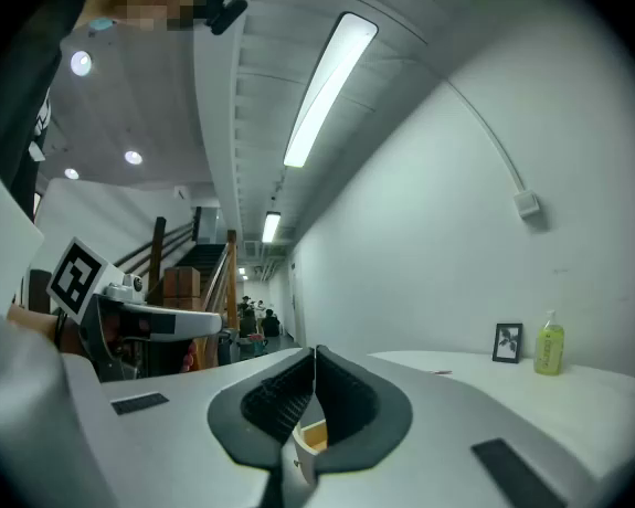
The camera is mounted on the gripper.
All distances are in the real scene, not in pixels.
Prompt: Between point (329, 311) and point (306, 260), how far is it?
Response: A straight line from point (306, 260) to point (329, 311) would be 1.19 metres long.

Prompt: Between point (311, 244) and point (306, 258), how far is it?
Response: A straight line from point (306, 258) to point (311, 244) would be 0.38 metres long.

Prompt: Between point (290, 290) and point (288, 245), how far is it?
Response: A straight line from point (288, 245) to point (290, 290) would be 1.18 metres long.

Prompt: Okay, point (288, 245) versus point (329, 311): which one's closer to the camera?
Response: Of the two, point (288, 245) and point (329, 311), the one nearest the camera is point (329, 311).

